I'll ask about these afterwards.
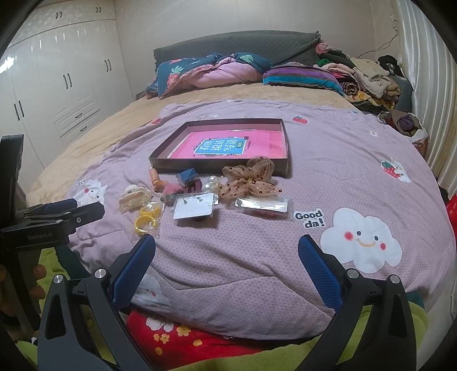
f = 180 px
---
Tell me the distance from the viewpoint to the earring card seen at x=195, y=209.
Approx. 10.2 in

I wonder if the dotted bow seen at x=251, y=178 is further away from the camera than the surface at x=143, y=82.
No

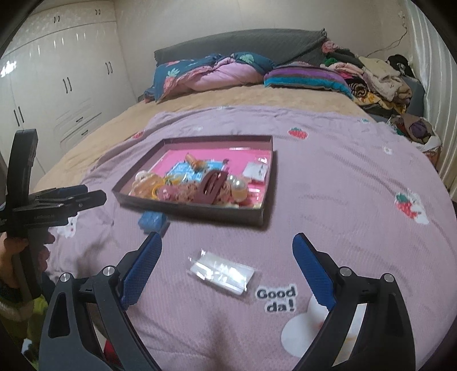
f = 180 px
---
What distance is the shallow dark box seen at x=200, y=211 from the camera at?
Approx. 10.0 in

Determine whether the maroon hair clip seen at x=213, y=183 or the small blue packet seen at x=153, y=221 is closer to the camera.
The small blue packet

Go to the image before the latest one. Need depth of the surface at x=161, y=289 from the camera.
Approx. 8.8 in

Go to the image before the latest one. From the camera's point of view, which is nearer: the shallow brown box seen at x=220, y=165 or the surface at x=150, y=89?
The shallow brown box seen at x=220, y=165

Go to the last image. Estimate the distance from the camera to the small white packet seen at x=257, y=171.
Approx. 12.8 in

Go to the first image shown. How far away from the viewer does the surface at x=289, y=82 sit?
Approx. 41.7 in

